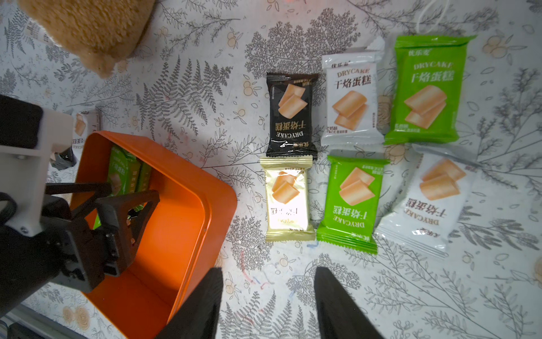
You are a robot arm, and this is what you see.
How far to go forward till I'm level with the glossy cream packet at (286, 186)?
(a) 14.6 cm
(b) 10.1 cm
b
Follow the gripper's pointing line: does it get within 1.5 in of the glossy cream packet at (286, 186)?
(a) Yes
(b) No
a
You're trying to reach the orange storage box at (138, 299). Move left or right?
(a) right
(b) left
b
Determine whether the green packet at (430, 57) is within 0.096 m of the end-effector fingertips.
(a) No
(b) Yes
a
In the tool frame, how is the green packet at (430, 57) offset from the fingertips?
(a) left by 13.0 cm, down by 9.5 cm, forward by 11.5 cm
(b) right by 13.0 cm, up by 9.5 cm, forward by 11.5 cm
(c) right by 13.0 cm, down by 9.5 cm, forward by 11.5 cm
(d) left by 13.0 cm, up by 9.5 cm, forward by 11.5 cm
b
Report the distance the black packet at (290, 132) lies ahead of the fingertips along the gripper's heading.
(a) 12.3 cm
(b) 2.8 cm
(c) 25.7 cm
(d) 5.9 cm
a
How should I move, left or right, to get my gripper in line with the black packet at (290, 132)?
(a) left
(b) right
b
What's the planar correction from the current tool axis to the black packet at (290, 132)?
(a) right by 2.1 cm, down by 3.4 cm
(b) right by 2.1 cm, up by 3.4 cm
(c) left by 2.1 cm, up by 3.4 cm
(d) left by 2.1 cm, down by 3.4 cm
b
